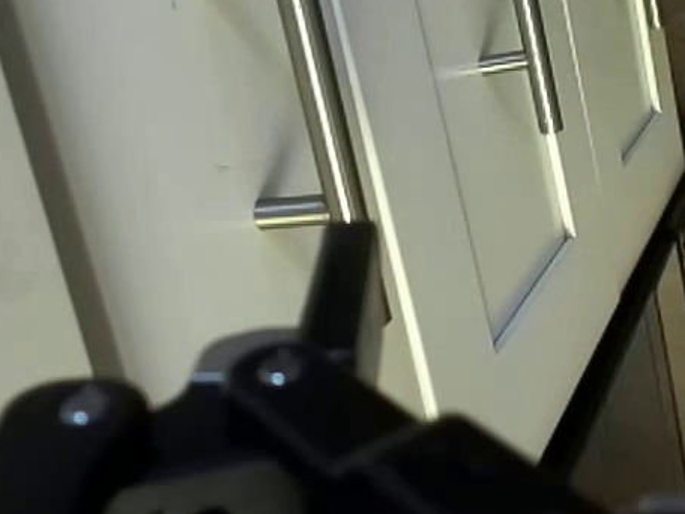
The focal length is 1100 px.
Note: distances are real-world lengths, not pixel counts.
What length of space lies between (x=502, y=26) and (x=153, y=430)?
0.478 meters

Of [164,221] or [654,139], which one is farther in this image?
[654,139]

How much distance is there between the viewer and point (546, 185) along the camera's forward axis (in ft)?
2.002

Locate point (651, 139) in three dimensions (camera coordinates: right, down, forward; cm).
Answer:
(24.2, -9.2, 83.7)

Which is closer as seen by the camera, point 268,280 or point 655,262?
point 268,280

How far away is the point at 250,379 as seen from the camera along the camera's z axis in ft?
0.381

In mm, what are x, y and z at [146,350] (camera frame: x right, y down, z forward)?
(-49, 23, 294)

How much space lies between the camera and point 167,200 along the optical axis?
0.305 m

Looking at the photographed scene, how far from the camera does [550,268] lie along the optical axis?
23.29 inches

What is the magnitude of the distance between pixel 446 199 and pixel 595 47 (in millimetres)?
297

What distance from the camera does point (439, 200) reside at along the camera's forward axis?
1.533 ft

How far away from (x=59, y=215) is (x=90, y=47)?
0.045 m

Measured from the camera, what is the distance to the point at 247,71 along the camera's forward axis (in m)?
0.343

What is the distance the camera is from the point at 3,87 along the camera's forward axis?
0.767 feet

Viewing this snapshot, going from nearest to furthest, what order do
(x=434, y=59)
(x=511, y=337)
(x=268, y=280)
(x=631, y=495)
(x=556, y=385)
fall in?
(x=268, y=280) < (x=434, y=59) < (x=511, y=337) < (x=556, y=385) < (x=631, y=495)

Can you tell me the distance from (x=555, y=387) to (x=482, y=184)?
0.411 ft

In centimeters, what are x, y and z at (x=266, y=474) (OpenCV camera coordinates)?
(-0.7, 2.1, 11.3)

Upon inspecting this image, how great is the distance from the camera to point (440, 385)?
449 mm

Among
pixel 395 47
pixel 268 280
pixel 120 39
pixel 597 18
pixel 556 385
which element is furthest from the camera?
pixel 597 18

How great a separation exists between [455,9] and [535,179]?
12.3cm

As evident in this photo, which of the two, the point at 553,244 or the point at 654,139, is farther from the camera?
the point at 654,139

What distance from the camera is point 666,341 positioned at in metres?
0.763

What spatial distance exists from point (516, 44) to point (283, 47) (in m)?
0.249
